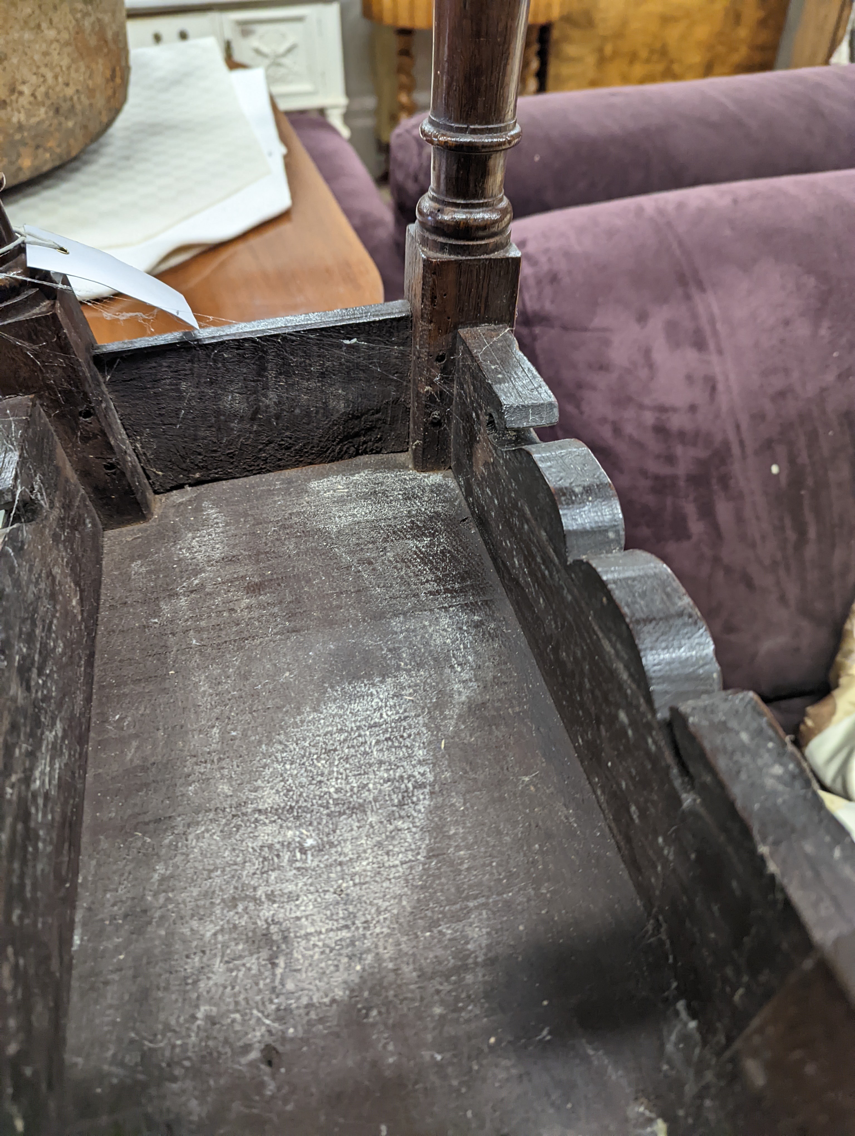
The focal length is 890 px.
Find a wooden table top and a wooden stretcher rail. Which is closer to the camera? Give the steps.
Wooden table top: pixel (262, 266), depth ≈ 87.6 cm
Wooden stretcher rail: pixel (263, 394), depth ≈ 54.1 cm
Depths: 54.1 < 87.6
Answer: wooden stretcher rail
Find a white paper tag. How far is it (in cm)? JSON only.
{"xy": [101, 271], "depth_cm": 47.5}
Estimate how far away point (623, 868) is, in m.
0.412
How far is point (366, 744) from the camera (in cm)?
45.0
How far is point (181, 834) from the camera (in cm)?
42.2
